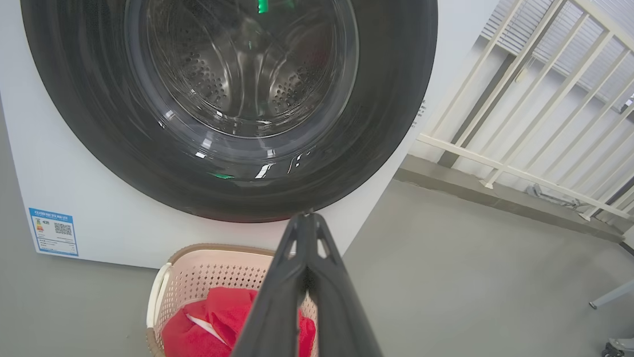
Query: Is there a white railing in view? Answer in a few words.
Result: Yes, there is.
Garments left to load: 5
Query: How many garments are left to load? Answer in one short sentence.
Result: There are 5 garments left to load.
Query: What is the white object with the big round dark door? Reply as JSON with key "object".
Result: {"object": "front-loading washing machine or dryer"}
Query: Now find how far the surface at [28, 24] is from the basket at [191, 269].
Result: 403 mm
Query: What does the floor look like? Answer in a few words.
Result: Smooth, plain grey floor
